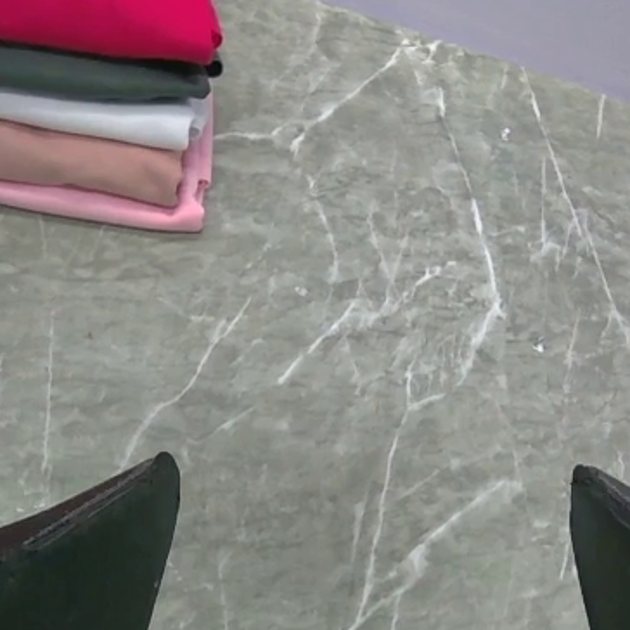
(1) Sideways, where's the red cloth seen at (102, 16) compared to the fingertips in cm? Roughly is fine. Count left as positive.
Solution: 13
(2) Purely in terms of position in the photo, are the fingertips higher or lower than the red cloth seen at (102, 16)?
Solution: lower
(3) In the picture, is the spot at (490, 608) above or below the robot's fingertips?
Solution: below
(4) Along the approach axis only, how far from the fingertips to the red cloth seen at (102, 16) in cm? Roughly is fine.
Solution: 25
